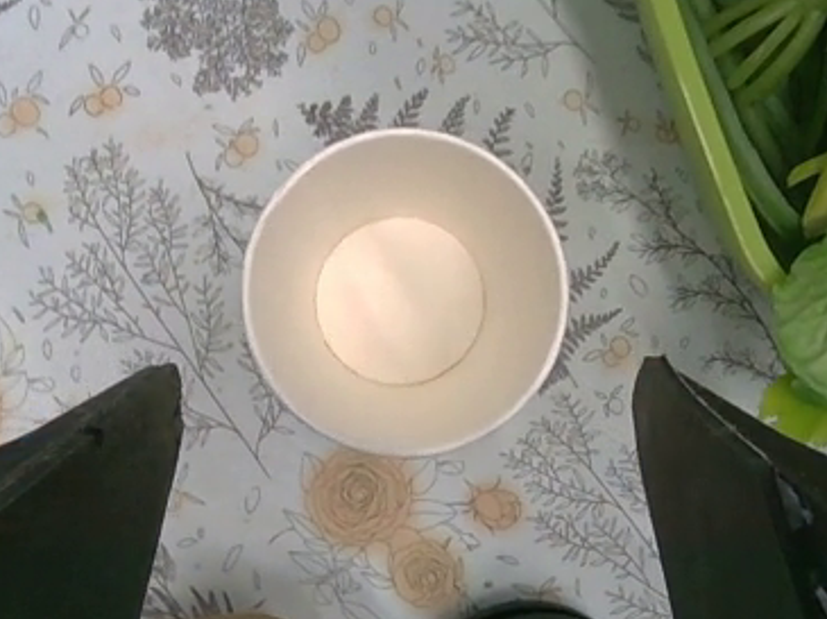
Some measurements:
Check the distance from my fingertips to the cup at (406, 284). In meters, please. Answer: 0.18
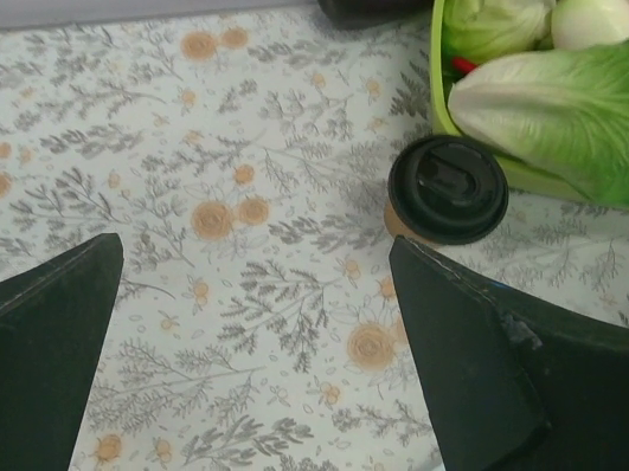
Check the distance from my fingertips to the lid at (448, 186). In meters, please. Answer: 0.24
